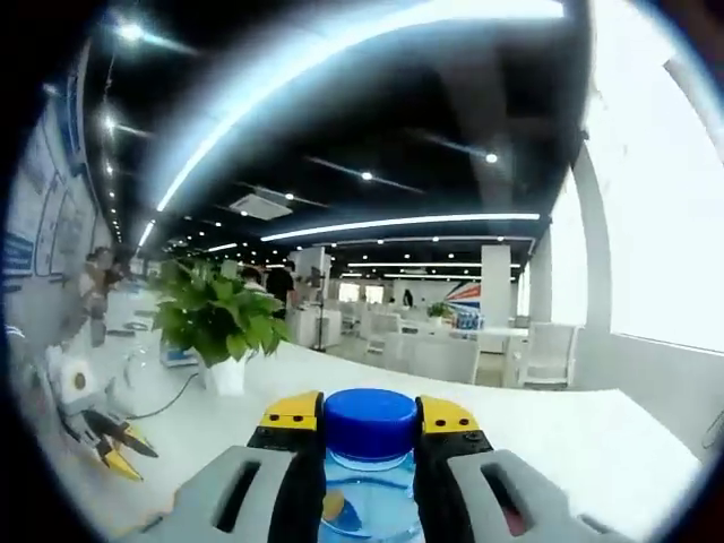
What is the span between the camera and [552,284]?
329.2 cm

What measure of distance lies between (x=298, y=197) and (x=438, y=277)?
10.760 feet

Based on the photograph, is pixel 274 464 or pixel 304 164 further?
pixel 304 164

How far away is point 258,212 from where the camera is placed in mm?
4025

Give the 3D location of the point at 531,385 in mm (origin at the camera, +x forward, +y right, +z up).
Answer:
(1467, 1285, -855)

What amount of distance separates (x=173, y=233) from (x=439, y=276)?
6.57 meters

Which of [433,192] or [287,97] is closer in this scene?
[287,97]

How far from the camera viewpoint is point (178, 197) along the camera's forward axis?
3327mm

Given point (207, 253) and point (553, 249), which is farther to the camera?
point (207, 253)

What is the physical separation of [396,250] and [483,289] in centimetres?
210.5

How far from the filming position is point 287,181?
10.730ft

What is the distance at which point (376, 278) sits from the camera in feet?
17.25

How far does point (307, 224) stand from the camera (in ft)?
15.10

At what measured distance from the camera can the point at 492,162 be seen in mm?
2475

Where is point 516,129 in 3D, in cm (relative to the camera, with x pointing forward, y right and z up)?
(186.2, 157.7, 162.1)

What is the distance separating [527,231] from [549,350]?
138.27 inches

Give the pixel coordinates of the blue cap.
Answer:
[370, 422]

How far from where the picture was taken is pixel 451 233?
185.32 inches
